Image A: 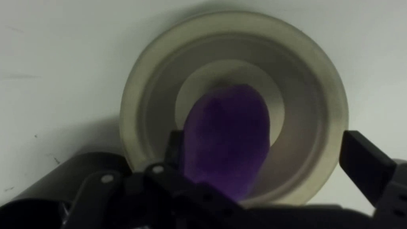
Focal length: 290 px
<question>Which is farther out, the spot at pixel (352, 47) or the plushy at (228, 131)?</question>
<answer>The spot at pixel (352, 47) lies farther out.</answer>
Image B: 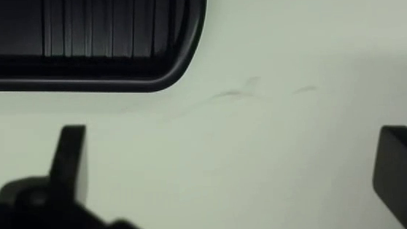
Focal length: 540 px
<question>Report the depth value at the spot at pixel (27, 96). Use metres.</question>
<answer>It's roughly 0.451 m from the lens.</answer>
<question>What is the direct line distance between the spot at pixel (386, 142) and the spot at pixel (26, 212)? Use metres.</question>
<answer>About 0.105 m.</answer>
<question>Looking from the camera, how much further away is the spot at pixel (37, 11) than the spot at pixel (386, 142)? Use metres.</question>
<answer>Around 0.260 m deeper.</answer>
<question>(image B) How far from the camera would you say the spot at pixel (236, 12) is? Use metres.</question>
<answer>It's roughly 0.456 m from the lens.</answer>
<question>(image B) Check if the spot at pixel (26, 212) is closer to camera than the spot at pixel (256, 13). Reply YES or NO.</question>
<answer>YES</answer>
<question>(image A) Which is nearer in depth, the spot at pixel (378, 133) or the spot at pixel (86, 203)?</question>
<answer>The spot at pixel (86, 203) is nearer.</answer>
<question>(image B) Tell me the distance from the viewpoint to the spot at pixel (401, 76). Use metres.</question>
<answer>That's 0.500 m.</answer>
